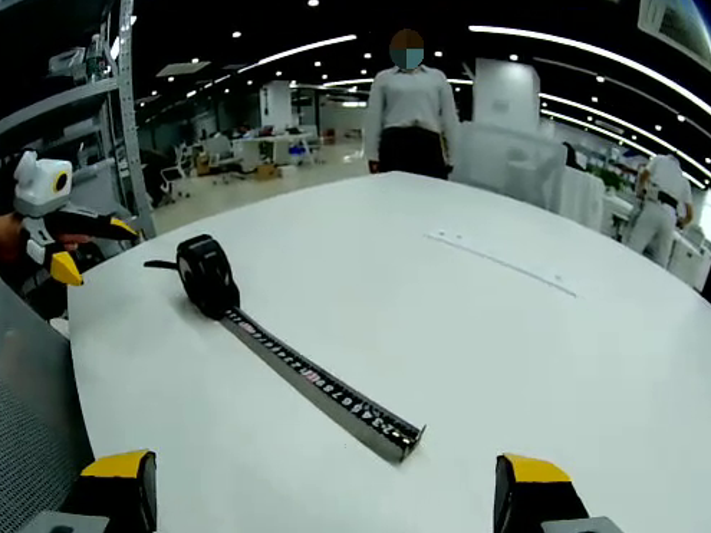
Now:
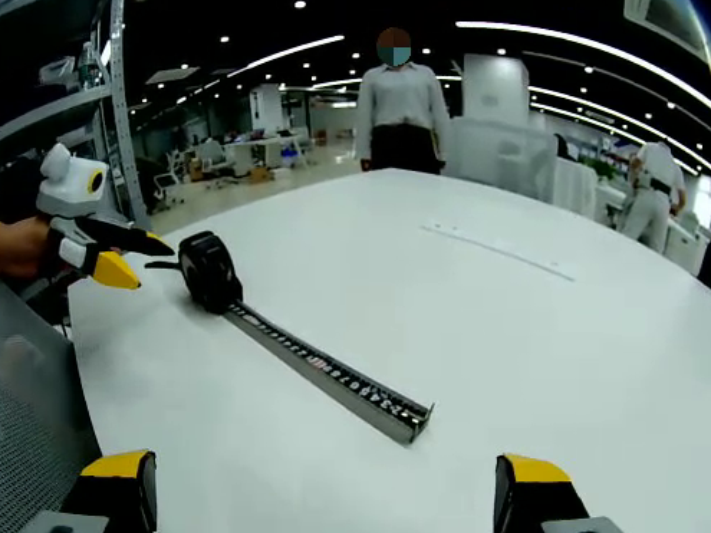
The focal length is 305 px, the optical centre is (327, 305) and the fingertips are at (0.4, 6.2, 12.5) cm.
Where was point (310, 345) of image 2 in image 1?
[305, 357]
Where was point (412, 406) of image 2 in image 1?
[404, 426]
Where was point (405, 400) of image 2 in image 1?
[397, 419]
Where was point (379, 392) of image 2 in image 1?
[372, 410]
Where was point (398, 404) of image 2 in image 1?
[390, 423]
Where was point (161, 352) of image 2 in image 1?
[157, 354]
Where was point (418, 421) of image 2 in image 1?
[409, 442]
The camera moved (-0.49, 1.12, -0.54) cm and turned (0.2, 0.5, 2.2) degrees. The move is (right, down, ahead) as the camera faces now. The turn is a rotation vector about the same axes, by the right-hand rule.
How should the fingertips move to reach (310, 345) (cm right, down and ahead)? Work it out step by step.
In image 1: (305, 357)
Lens distortion: small
Without the rotation = (305, 357) rotated by (-0.2, -0.5, -2.2) degrees = (304, 359)
Parallax in y = 359 - 345 = 14 px
Pixels from centre = 359 - 305 = 54 px
Depth = (focal length · move down - pixels from centre · move ahead) / parallax = (305 · 1.12 - 54 · (-0.54)) / 14 = (341.6 - (-29.16)) / 14 = 370.76 / 14 = 26.5 cm
Right of the camera = (x - centre x) · depth / focal length = (310 - 327) · 26.5 / 305 = -1.5 cm
Down from the camera = (y - centre y) · depth / focal length = (345 - 305) · 26.5 / 305 = 3.5 cm
Offset = (right, down, depth) - fingertips = (-1.5, 3.5, 26.5) - (0.4, 6.2, 12.5) = (-1.9, -2.7, 14.0) cm
Would closing now pinch that exact spot? no
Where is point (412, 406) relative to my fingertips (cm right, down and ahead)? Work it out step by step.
In image 1: (404, 426)
Lens distortion: too large to triangulate
Depth ≈ 20.6 cm
Right of the camera ≈ 6.1 cm
Down from the camera ≈ 7.3 cm
Offset = (right, down, depth) - fingertips = (6.1, 7.3, 20.6) - (0.4, 6.2, 12.5) = (5.7, 1.1, 8.1) cm
Would closing now pinch that exact spot? no
